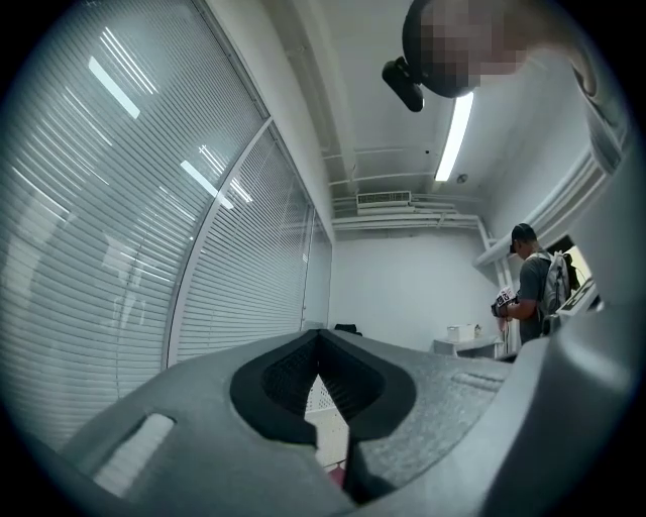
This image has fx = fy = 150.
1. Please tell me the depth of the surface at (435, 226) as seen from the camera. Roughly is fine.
~2.4 metres
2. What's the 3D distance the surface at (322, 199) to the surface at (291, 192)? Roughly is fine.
~1.0 metres
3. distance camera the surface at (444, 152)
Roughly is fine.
~1.3 metres
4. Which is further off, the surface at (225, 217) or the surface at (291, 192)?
The surface at (291, 192)
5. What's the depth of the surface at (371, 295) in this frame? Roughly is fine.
~2.5 metres
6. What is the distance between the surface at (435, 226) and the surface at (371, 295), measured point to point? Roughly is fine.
~1.8 metres
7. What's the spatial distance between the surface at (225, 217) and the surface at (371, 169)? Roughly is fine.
~2.5 metres
